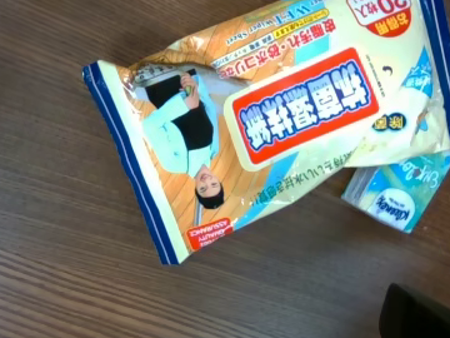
**What's the along-axis gap between the gripper tips and the packet located at 308,90? Give it in cm.**
16.7

**Operator question: is the packet located at 308,90 on the right of the gripper?**
yes

